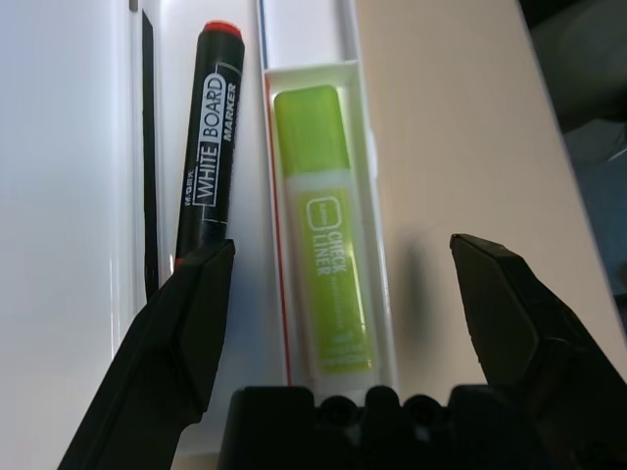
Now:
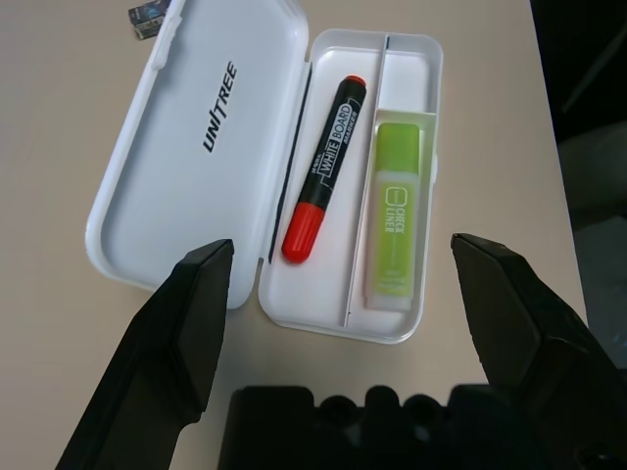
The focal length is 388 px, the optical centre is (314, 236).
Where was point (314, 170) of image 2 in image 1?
[189, 201]
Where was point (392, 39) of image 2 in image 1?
out of view
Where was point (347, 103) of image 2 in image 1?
[215, 72]
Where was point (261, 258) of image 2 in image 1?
hidden
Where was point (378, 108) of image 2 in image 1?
[268, 68]
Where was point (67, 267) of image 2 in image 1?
out of view
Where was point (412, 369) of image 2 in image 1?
hidden
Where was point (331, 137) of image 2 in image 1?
[202, 138]
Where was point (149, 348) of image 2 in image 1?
on the gripper
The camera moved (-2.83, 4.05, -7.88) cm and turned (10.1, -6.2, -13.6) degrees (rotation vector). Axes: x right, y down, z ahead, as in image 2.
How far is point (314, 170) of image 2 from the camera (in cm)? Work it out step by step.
Same point in image 1: (189, 201)
Lens distortion: small
Without the rotation = (189, 201) rotated by (-10.1, 6.2, 13.6) degrees = (238, 246)
Parallax in x = 238 - 314 = -76 px
Pixels from centre = 238 - 314 = -76 px
Depth = (focal length * move right - pixels from centre * move ahead) / parallax = (388 * (-2.83) - (-76) * (-7.88)) / (-76) = (-1098.04 - 598.88) / (-76) = -1696.92 / (-76) = 22.3 cm
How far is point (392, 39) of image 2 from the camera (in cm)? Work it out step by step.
Same point in image 1: out of view, so can't triangulate
Depth ~ 26.0 cm
